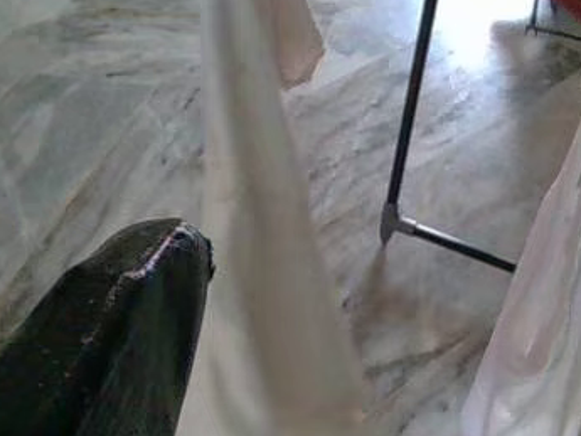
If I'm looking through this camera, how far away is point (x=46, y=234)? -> Approximately 111 cm
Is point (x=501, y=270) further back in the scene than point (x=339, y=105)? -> No
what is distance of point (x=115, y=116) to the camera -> Approximately 130 cm
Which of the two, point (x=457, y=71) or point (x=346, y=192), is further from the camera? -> Point (x=457, y=71)
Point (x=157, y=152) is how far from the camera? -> Approximately 122 cm
